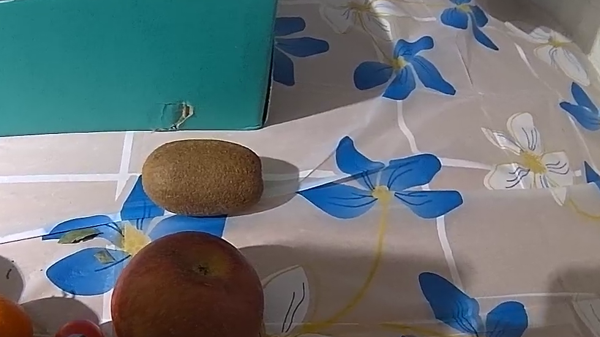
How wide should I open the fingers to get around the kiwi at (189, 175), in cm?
4.2

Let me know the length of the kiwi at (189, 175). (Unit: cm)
6.6

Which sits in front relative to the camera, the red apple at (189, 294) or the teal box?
red apple

